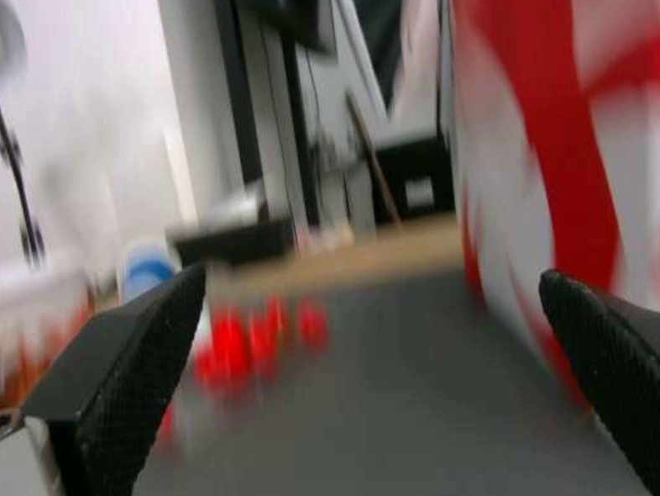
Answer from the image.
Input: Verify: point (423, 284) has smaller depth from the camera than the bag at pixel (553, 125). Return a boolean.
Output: false
